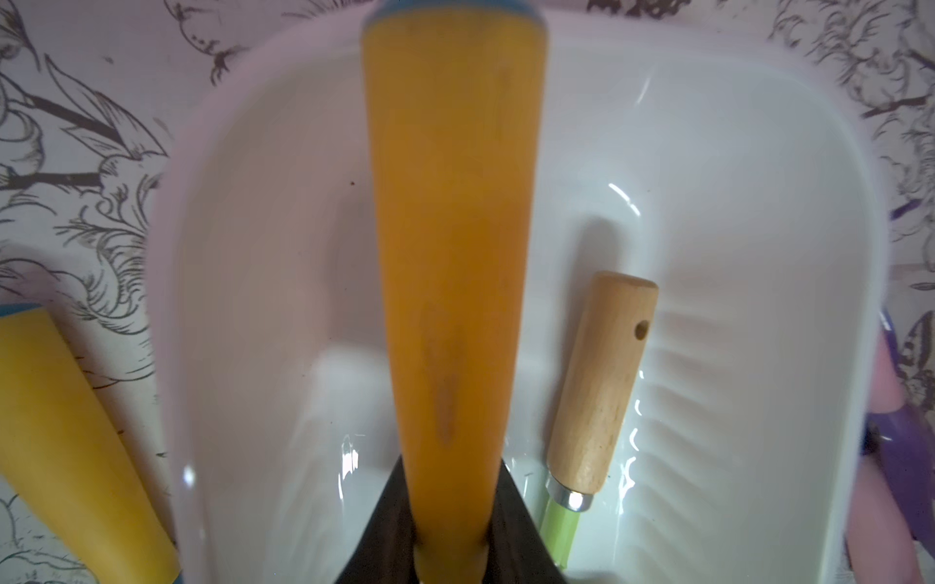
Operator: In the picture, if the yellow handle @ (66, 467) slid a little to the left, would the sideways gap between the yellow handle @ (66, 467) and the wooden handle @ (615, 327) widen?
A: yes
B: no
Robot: A: yes
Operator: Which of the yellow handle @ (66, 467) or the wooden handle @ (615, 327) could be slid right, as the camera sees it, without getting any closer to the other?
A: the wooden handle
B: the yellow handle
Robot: A: the wooden handle
